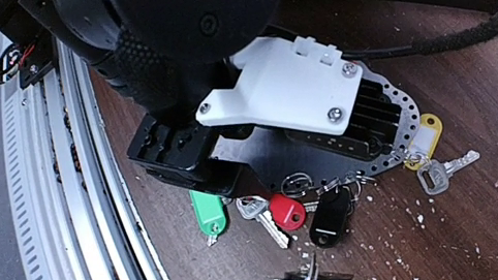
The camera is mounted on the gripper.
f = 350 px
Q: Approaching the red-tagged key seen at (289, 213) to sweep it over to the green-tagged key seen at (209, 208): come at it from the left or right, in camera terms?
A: right
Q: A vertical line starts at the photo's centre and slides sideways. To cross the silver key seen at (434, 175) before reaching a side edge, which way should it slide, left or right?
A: right
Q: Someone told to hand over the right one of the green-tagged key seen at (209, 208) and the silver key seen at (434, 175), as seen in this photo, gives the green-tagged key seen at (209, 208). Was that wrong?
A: yes
